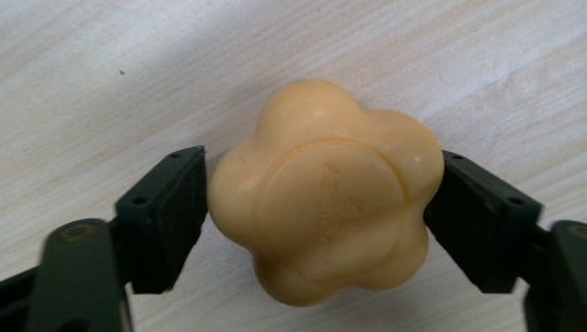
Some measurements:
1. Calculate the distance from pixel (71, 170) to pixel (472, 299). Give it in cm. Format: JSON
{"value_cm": 16.7}
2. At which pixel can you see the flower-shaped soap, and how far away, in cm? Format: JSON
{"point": [326, 208], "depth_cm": 7.1}
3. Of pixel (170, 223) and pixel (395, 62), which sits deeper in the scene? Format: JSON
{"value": "pixel (395, 62)"}
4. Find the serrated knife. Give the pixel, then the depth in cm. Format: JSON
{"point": null, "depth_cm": null}
